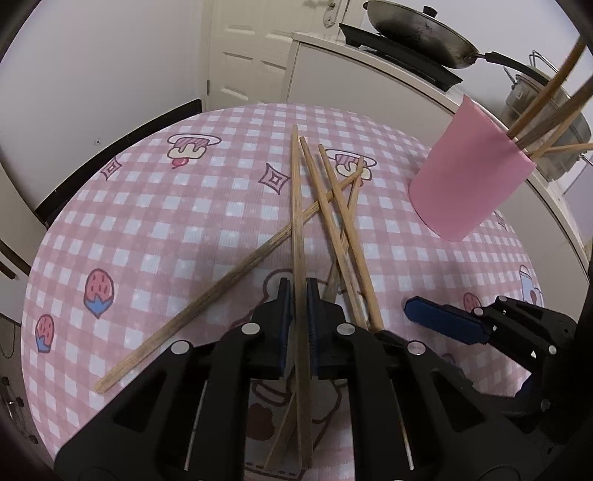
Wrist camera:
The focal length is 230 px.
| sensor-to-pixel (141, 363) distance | 8.4 cm |
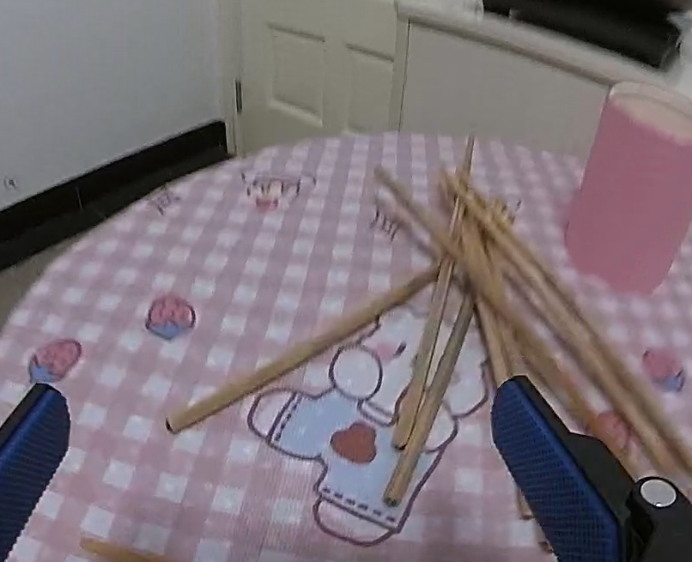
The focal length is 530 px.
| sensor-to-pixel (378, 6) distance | 119.2 cm |
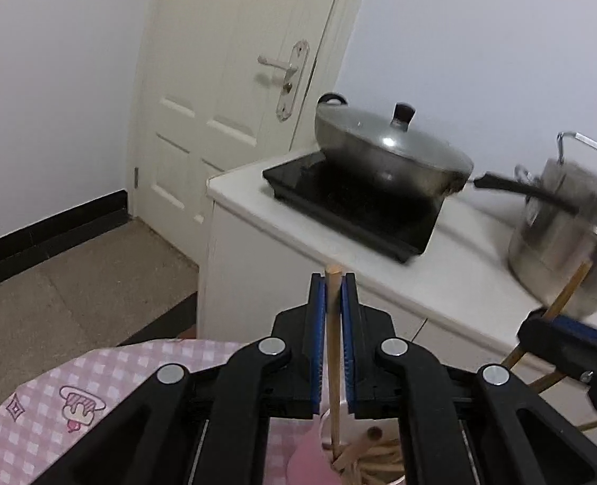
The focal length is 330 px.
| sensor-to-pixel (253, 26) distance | 88.0 cm |
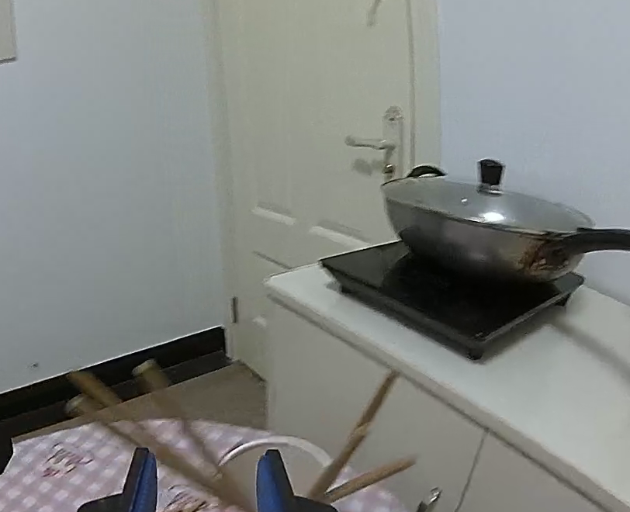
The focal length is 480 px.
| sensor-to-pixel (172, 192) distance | 170.6 cm |
